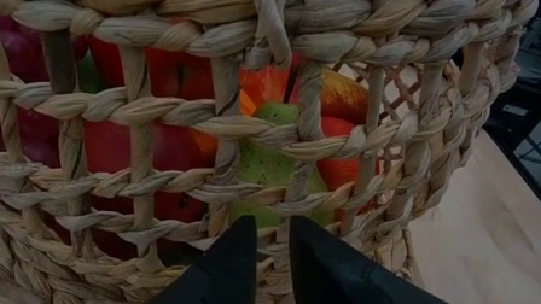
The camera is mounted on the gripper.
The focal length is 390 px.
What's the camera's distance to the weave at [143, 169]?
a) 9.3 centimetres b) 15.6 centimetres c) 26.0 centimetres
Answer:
a) 9.3 centimetres
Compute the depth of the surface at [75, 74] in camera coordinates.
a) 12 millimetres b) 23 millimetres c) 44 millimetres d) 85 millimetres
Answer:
d) 85 millimetres
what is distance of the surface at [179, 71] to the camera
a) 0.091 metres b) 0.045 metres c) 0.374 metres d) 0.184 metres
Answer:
a) 0.091 metres
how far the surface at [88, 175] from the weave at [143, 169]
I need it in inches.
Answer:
0.6 inches
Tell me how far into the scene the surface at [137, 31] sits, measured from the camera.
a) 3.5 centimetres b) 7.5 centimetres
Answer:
b) 7.5 centimetres
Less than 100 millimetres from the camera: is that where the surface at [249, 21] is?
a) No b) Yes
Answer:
b) Yes
